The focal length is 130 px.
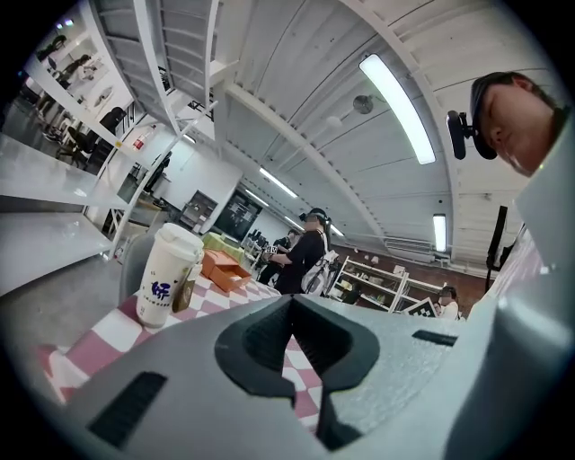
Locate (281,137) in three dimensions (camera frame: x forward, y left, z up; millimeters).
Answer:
(2478, 145, 1860)

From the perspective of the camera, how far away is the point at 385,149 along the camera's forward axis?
156.2cm

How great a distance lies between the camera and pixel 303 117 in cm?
183.0

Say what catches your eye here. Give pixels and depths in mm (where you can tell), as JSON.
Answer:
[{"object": "box", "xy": [225, 269]}, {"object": "standing person", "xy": [305, 252], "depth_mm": 1062}, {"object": "cup", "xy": [163, 274]}]

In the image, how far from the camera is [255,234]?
481.7cm

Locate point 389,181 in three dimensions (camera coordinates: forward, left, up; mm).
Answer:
(2014, -1782, 827)

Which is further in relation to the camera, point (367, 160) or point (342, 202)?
point (342, 202)

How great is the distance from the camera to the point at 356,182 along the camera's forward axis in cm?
257.4

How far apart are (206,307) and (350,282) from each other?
4654 millimetres

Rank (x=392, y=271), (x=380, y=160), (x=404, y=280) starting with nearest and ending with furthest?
(x=380, y=160) → (x=404, y=280) → (x=392, y=271)

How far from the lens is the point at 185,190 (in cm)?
371.8

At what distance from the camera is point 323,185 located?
3294mm

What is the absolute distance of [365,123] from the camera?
1.41 meters

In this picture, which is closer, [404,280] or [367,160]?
[367,160]

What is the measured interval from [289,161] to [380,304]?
174.02 inches

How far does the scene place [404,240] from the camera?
9.964 ft

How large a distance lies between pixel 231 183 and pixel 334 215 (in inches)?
143.99

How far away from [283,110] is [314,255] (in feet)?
7.75
